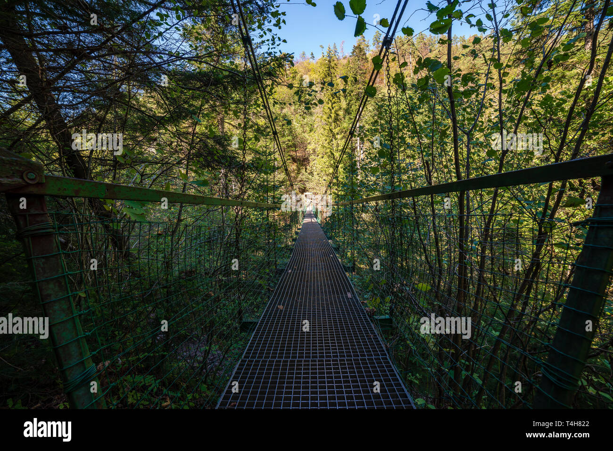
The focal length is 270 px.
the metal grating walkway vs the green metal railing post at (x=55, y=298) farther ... the metal grating walkway
